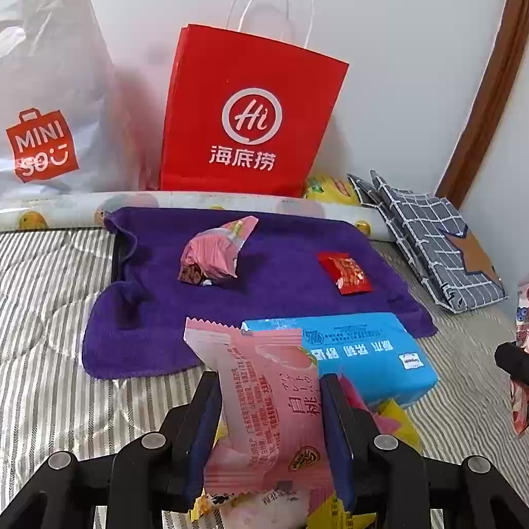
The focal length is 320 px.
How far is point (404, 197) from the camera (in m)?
0.602
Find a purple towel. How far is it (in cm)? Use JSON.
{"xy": [279, 269], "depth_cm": 39.3}
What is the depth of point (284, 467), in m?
0.102
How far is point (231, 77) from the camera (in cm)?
33.8
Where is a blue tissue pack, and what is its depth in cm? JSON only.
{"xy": [367, 357], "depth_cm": 23.6}
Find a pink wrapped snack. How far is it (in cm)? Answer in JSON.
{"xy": [215, 254], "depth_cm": 28.6}
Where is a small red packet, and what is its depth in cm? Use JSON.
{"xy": [345, 273], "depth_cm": 38.8}
